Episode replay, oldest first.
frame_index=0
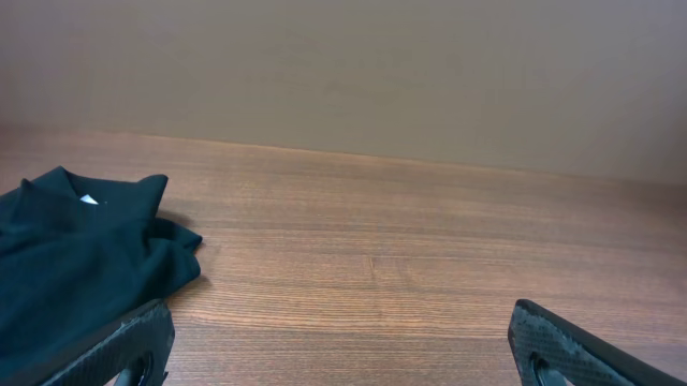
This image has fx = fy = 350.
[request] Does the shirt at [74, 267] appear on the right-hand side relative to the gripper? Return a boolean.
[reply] false
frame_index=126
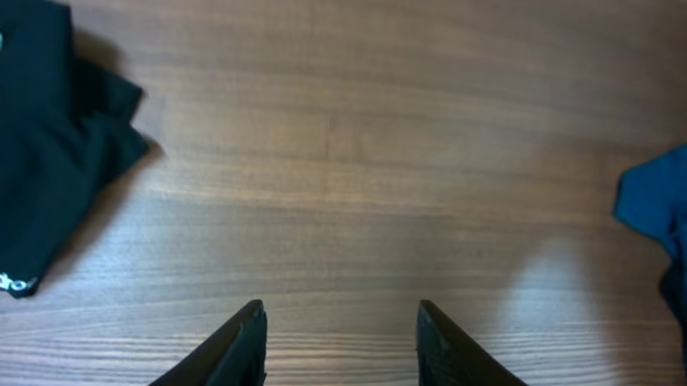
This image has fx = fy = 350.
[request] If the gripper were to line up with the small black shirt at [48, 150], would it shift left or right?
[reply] left
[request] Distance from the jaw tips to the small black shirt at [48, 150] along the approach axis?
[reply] 0.182 m
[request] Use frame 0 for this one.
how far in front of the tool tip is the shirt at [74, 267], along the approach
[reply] 0.137 m
